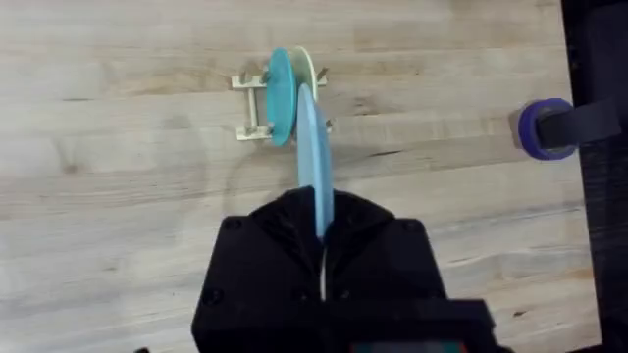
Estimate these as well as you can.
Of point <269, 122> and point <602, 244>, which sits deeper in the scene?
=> point <602, 244>
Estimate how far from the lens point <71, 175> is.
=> 431 mm
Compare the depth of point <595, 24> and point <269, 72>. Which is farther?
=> point <595, 24>
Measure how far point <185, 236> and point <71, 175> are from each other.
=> 153 mm
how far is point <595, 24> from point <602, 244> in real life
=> 1084 mm
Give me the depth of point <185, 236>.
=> 457 mm
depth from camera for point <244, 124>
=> 478 mm
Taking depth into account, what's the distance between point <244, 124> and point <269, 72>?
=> 78 mm
